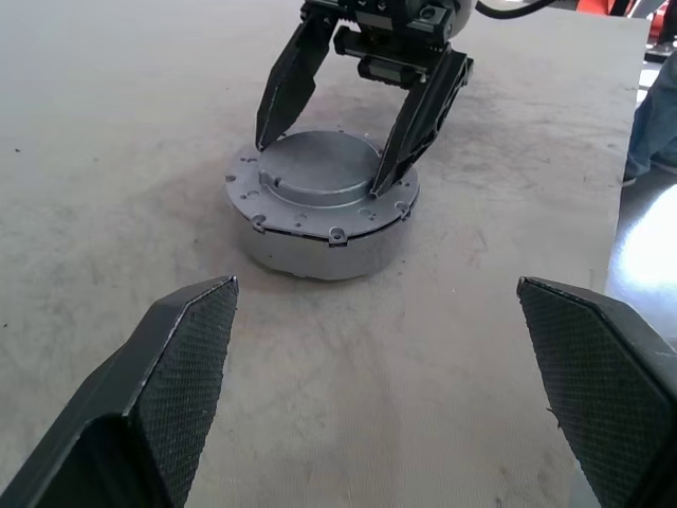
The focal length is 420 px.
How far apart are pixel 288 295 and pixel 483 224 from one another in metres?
0.114

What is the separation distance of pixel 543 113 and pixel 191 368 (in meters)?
0.340

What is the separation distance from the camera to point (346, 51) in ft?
0.738

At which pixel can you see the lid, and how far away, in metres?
[318,168], 0.196 metres

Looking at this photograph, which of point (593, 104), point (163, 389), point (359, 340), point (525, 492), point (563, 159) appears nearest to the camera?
point (163, 389)

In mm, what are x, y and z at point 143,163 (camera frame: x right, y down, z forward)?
(-118, -59, 256)

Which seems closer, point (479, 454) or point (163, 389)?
point (163, 389)

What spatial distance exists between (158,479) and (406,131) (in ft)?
0.514

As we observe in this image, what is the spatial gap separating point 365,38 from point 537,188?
0.134m

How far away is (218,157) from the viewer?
0.265 m

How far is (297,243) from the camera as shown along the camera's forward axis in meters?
0.177

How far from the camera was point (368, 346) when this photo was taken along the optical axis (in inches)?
6.69

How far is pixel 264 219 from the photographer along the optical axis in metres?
0.182

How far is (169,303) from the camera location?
0.254 ft

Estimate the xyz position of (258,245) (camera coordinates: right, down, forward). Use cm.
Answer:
(-3.4, -0.6, 18.8)

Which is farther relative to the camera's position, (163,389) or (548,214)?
(548,214)

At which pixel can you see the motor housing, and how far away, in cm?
[318,241], 17.4 cm

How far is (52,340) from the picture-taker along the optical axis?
16.8 cm

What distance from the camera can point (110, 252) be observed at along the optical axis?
20.3 cm
